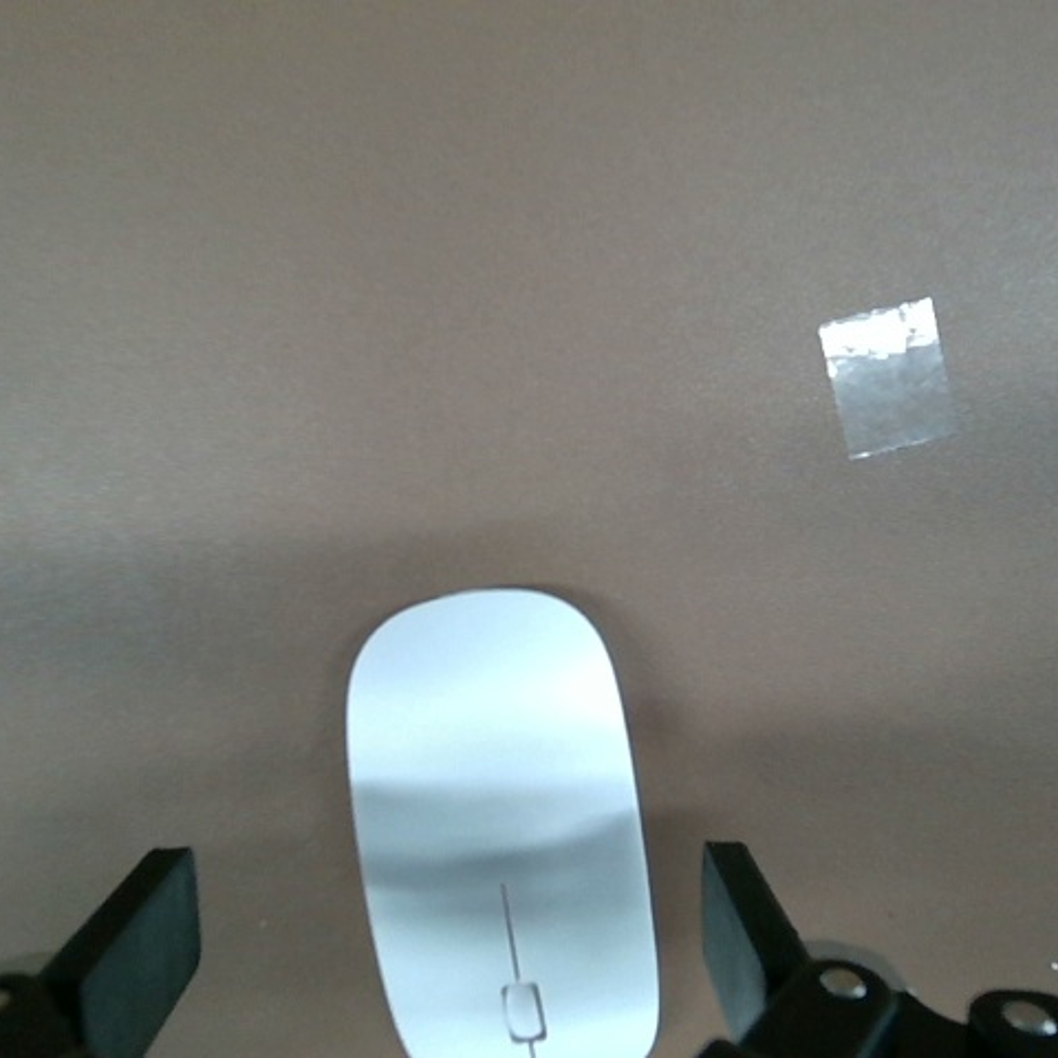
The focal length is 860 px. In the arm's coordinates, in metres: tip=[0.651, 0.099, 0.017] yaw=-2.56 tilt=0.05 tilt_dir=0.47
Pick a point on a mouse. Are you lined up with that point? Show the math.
Mouse: at (492, 781)
Going straight down, the gripper lands at: (460, 833)
Offset right in the picture ≈ 0.007 m
Offset up in the picture ≈ 0.011 m
Picture right, in the arm's axes = (cos(yaw), sin(yaw)) = (cos(-2.56), sin(-2.56)) = (-0.836, -0.549)
Picture up, in the arm's axes = (-sin(yaw), cos(yaw)) = (0.549, -0.836)
Move = offset right · picture right + offset up · picture up = 0.007 · (-0.836, -0.549) + 0.011 · (0.549, -0.836) = (0.000, -0.013) m
Goal = tip + move = (0.651, 0.099) + (0.000, -0.013) = (0.651, 0.086) m
Length of the move = √(0.000² + (-0.013)²) = 0.013 m
Lined up (within 0.02 m)? 0.013 < 0.02, so yes
